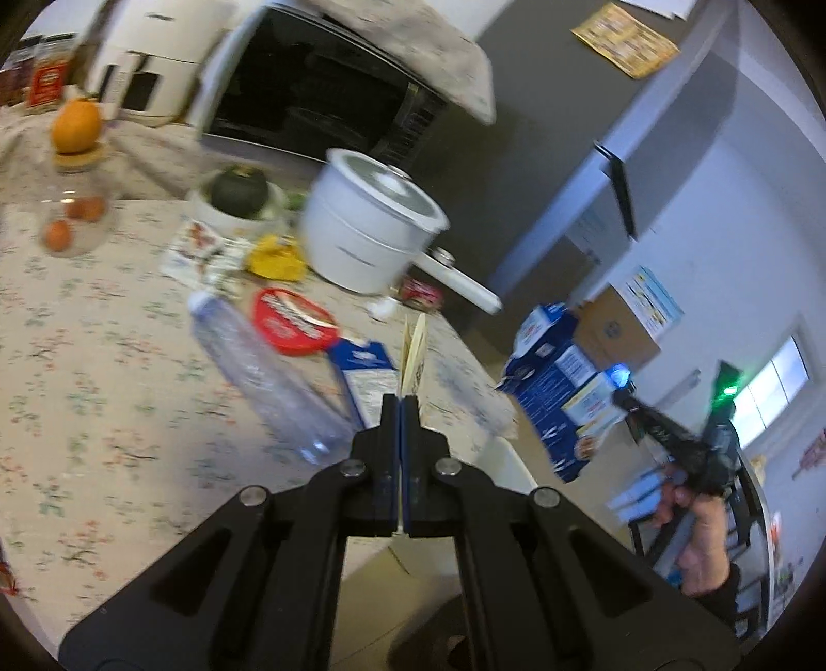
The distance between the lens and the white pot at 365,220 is 43.7 cm.
